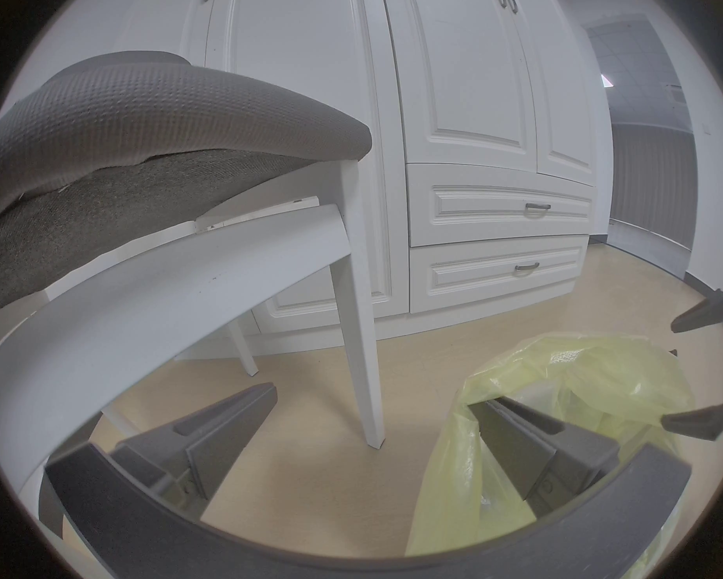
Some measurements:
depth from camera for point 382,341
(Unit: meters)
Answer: ~0.575 meters
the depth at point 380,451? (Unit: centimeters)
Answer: ~29.6 centimeters
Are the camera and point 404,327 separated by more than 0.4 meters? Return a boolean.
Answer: true
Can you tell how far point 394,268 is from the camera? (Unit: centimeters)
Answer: ~47.1 centimeters
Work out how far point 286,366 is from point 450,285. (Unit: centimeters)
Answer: ~49.1 centimeters
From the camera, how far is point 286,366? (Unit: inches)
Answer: ~20.1 inches
